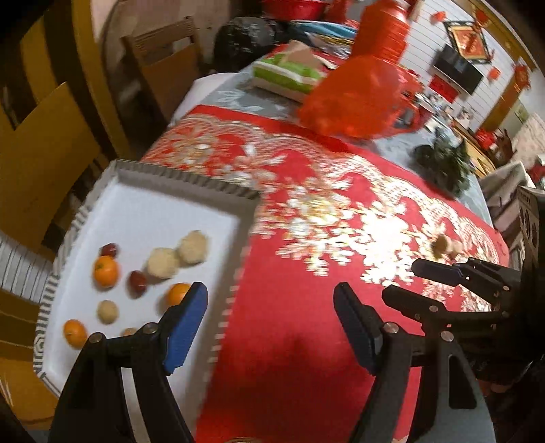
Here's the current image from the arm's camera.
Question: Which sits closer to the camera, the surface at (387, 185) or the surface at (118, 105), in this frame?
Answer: surface at (387, 185)

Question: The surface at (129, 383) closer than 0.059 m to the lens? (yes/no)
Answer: no

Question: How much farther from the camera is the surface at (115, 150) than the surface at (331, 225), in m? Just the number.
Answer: 0.32

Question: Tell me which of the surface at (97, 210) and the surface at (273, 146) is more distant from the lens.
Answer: surface at (273, 146)

